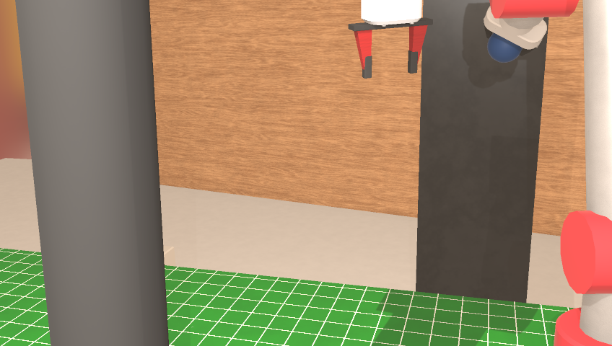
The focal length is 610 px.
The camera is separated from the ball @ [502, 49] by 103.7 cm.
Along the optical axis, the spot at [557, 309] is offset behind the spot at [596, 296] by 14.8 cm.
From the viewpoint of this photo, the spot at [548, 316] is 79.4 cm away.
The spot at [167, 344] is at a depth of 28.7 cm.
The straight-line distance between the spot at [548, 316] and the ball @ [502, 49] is 46.7 cm.
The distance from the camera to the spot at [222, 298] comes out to 86.5 cm.
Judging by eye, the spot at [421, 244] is 204.9 cm from the camera.
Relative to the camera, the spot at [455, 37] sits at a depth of 184.6 cm.
